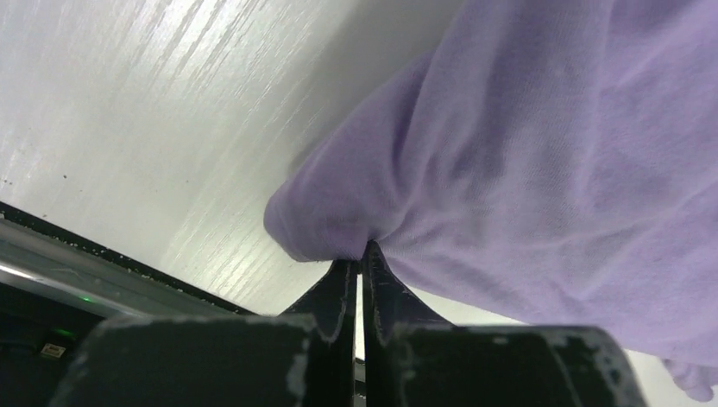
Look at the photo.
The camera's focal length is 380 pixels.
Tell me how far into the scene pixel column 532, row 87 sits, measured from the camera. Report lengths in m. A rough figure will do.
~0.11 metres
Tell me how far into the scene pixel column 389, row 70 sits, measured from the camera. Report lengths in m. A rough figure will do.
~0.11 metres
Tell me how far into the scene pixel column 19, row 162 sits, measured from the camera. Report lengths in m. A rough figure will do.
~0.12 metres
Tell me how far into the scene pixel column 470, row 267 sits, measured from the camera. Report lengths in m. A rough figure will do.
~0.15 metres
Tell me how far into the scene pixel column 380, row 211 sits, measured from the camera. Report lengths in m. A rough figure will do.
~0.13 metres
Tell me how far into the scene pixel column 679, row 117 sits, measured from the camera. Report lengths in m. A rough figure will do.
~0.12 metres
